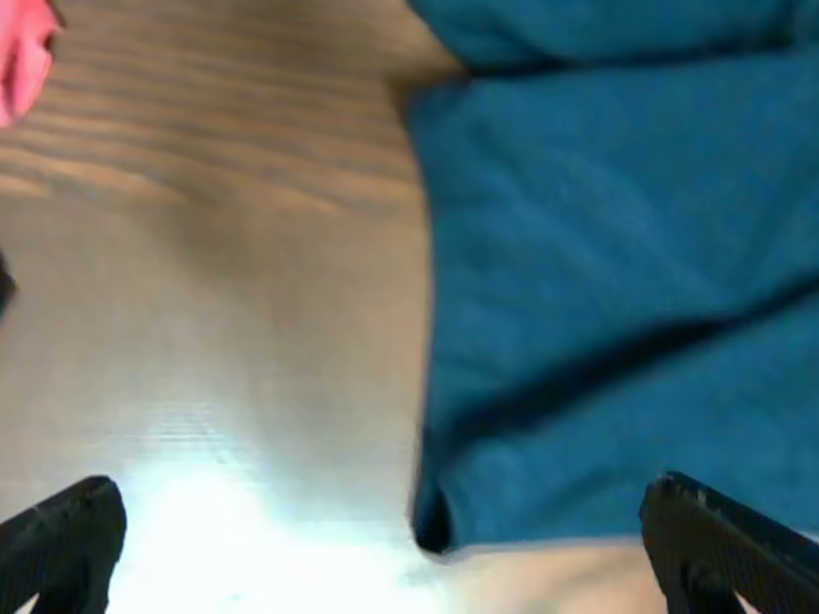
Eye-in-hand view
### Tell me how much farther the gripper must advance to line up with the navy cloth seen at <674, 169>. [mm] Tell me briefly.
About 258mm, forward only.

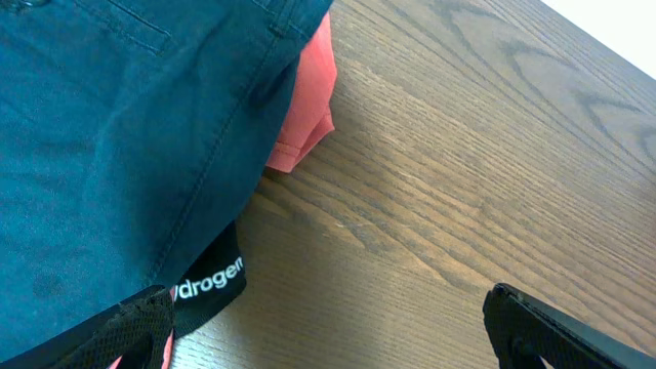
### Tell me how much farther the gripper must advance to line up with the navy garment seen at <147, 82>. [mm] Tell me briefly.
About 113mm, forward only.

